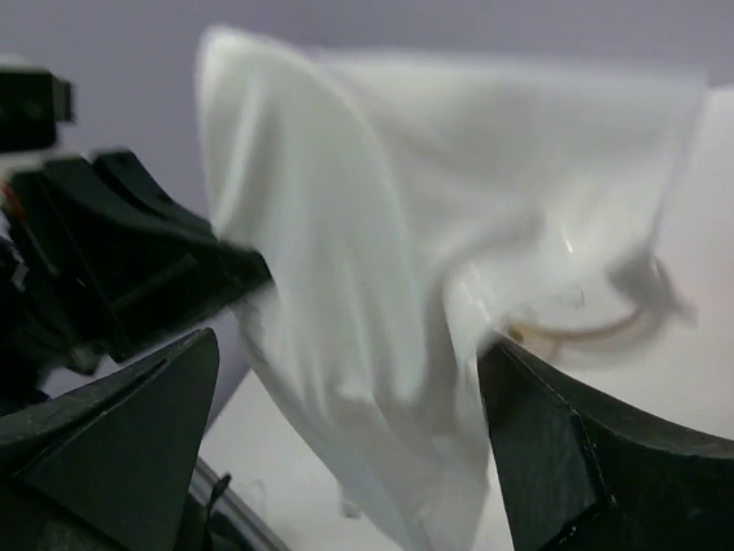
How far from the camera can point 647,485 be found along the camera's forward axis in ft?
0.193

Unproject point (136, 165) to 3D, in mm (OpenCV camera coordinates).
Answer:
(-118, -57, 260)

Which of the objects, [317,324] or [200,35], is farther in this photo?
[200,35]

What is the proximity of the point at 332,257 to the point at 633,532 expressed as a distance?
0.426ft

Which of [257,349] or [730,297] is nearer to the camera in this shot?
[257,349]

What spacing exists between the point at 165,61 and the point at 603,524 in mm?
856

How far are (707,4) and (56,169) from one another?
25.58 inches

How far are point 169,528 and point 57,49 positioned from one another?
2.513ft

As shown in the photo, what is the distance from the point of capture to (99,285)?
22.7 cm

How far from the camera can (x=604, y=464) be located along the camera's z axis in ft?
0.228

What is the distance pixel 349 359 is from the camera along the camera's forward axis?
0.605 feet

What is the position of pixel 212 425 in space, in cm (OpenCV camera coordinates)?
(-24.4, 23.7, 79.8)

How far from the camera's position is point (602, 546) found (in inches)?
2.79

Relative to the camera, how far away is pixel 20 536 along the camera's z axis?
6.5cm

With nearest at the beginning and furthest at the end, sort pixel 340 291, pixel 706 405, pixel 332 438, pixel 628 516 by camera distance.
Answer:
pixel 628 516
pixel 340 291
pixel 332 438
pixel 706 405

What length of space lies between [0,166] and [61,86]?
2.28 inches

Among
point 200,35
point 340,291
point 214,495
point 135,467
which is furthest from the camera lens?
point 200,35

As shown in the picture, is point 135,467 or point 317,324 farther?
point 317,324

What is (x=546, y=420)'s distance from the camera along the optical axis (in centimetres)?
9.3

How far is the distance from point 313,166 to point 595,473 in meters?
0.130

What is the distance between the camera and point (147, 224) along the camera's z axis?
0.717ft

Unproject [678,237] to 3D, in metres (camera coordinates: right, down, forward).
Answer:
(0.307, -0.037, 0.500)

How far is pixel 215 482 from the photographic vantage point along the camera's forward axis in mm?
694
